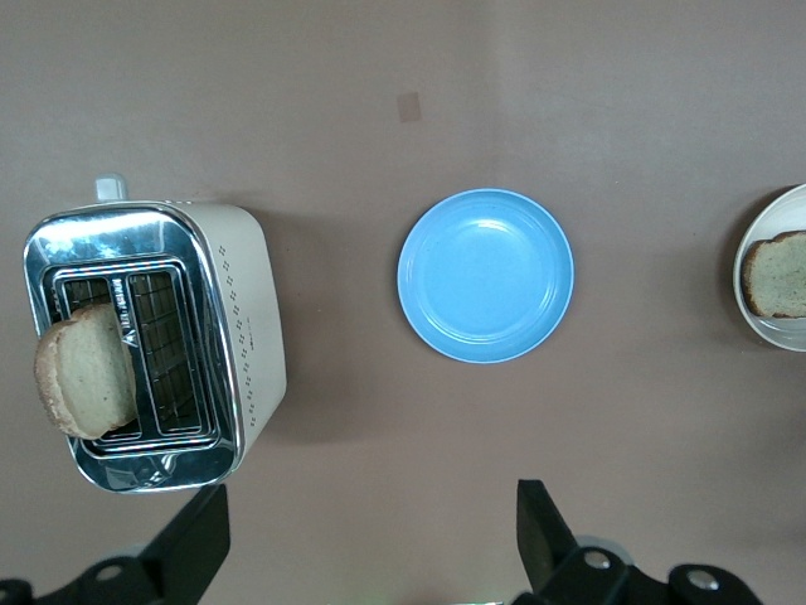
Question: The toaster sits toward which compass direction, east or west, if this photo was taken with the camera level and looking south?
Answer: east

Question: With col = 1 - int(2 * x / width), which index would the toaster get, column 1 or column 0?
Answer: column 1

